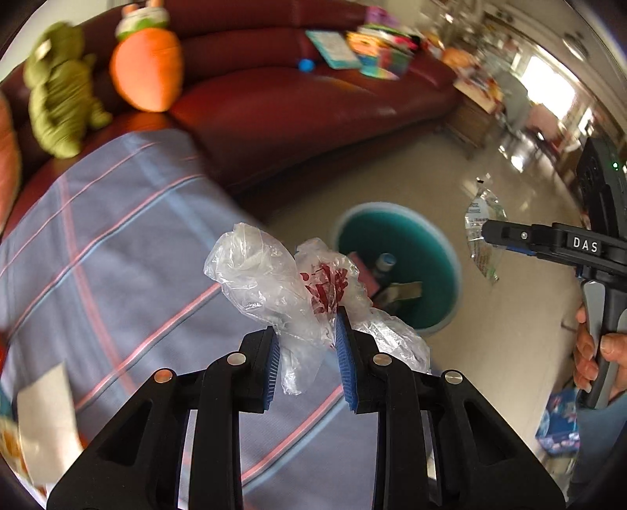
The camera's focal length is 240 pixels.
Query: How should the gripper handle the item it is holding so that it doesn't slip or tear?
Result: Keep a gentle but steady grip on it and avoid pulling it against anything sharp.
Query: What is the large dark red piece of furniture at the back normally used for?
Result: Sitting or lounging
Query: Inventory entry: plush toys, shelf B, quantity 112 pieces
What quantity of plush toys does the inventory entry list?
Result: The entry lists 112 pieces.
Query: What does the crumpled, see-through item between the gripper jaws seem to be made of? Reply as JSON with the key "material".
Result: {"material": "thin plastic"}
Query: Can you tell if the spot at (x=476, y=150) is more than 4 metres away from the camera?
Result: no
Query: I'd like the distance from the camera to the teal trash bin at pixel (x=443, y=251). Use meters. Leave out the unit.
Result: 0.375
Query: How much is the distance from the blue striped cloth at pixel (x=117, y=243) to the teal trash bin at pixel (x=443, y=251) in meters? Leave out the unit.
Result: 0.490
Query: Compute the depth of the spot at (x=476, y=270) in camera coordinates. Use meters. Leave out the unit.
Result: 0.893
